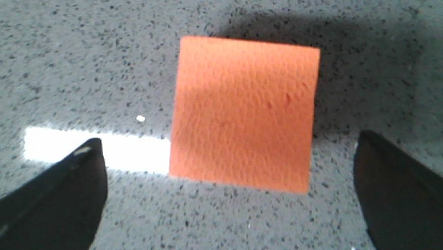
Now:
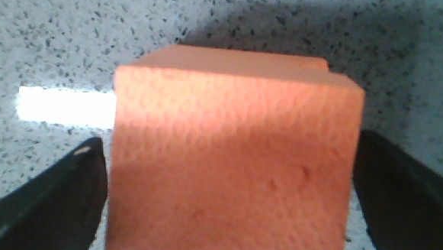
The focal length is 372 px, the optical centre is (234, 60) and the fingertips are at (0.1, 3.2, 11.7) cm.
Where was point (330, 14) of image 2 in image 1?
[309, 23]
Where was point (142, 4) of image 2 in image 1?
[183, 15]
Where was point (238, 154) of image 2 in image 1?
[249, 87]
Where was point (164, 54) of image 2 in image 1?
[204, 37]
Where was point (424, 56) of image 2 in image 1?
[373, 51]
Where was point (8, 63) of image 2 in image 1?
[88, 56]
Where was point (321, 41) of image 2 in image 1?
[304, 41]
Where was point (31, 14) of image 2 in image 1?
[107, 22]
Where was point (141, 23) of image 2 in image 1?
[182, 28]
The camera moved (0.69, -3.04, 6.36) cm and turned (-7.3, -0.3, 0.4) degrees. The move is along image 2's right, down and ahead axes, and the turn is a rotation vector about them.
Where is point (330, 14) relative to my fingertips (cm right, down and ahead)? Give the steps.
In image 1: (309, 23)
Lens distortion: small
Without the rotation = (309, 23) rotated by (7.3, 0.3, -0.4) degrees = (312, -26)
Disparity in y = -26 - 14 = -40 px
Pixels from centre = -26 - 60 = -86 px
Depth = (focal length * move down - pixels from centre * move ahead) / disparity = (372 * (-3.04) - (-86) * 6.36) / (-40) = (-1130.88 - (-546.96)) / (-40) = -583.92 / (-40) = 14.6 cm
Right of the camera = (x - centre x) * depth / focal length = (330 - 234) * 14.6 / 372 = 3.8 cm
Down from the camera = (y - centre y) * depth / focal length = (14 - 60) * 14.6 / 372 = -1.8 cm
From the fingertips = (right, down, depth) - fingertips = (3.8, -1.8, 14.6) - (0.1, 3.2, 11.7) = (3.7, -5.0, 2.9) cm
Between the fingers? no
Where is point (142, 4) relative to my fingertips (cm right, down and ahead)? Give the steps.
In image 1: (183, 15)
Lens distortion: small
Without the rotation = (183, 15) rotated by (7.3, 0.3, -0.4) degrees = (183, -34)
Disparity in x = 183 - 142 = 41 px
Pixels from centre = 183 - 234 = -51 px
Depth = (focal length * move right - pixels from centre * move ahead) / disparity = (372 * 0.69 - (-51) * 6.36) / 41 = (256.68 - (-324.36)) / 41 = 581.04 / 41 = 14.2 cm
Right of the camera = (x - centre x) * depth / focal length = (142 - 234) * 14.2 / 372 = -3.5 cm
Down from the camera = (y - centre y) * depth / focal length = (4 - 60) * 14.2 / 372 = -2.1 cm
From the fingertips = (right, down, depth) - fingertips = (-3.5, -2.1, 14.2) - (0.1, 3.2, 11.7) = (-3.6, -5.3, 2.5) cm
Between the fingers? no
